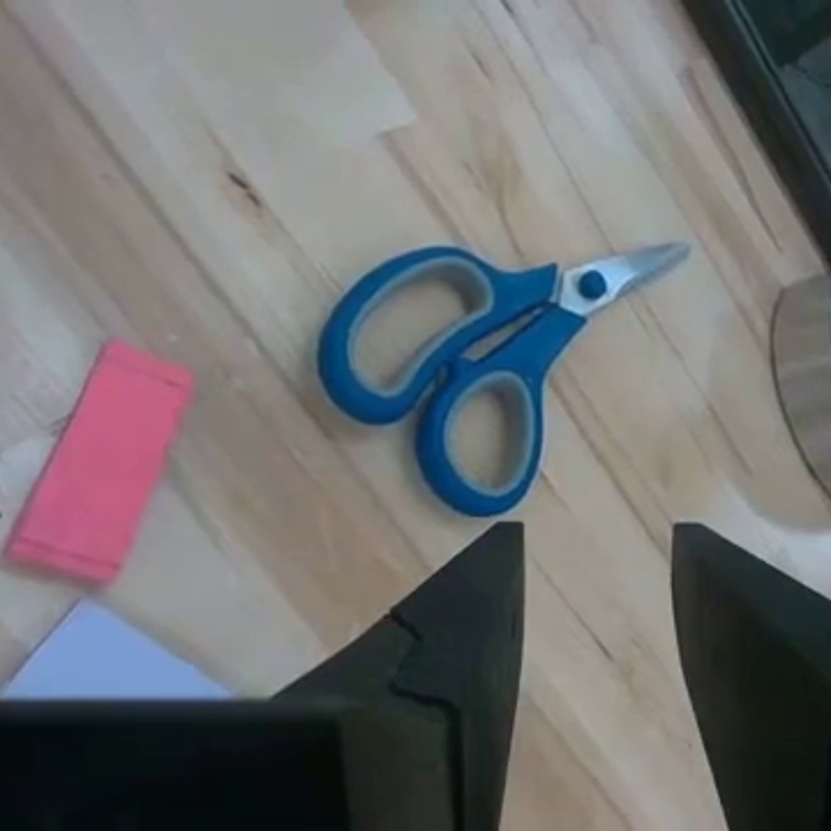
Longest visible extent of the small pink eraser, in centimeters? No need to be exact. Roughly 5 cm.
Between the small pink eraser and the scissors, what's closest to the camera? The small pink eraser.
